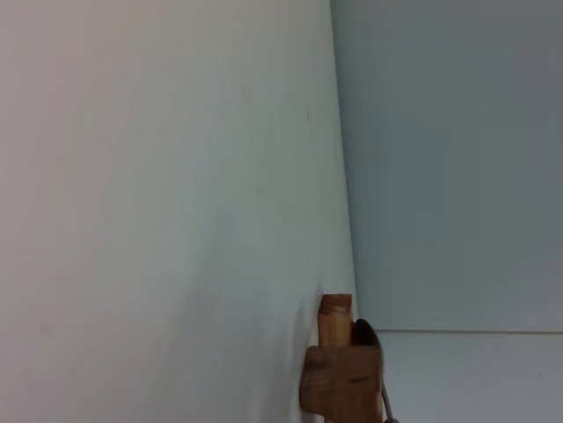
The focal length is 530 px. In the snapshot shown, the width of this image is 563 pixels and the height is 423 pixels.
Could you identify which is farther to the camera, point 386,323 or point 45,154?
point 386,323

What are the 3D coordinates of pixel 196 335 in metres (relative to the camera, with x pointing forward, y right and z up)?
(0.099, -0.015, -0.022)

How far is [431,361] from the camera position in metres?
0.634

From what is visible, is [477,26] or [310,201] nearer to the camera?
[310,201]

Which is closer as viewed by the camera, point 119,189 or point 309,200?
point 119,189

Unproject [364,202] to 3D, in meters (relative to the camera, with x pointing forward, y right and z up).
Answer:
(0.570, 0.095, 0.012)

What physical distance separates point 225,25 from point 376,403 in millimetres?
134

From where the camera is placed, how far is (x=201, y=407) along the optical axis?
99 mm

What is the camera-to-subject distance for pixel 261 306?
151 mm

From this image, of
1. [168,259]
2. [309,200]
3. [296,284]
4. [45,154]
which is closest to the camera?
[45,154]

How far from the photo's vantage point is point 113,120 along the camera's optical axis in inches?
2.83

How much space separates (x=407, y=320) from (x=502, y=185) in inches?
7.31

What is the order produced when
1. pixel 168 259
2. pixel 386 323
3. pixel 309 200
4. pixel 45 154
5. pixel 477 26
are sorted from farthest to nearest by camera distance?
pixel 386 323 > pixel 477 26 > pixel 309 200 > pixel 168 259 > pixel 45 154

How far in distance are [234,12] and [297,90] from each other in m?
0.108

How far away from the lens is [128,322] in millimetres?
74

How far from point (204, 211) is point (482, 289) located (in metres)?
0.535

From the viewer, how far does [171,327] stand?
0.088 metres

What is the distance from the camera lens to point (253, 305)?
14.2 centimetres

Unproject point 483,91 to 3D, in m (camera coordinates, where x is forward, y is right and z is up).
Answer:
(0.511, 0.196, 0.116)

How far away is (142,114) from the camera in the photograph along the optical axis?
0.081 meters

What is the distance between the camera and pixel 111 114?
7.1cm

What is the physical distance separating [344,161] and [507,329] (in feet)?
0.853

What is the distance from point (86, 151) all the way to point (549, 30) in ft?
1.700
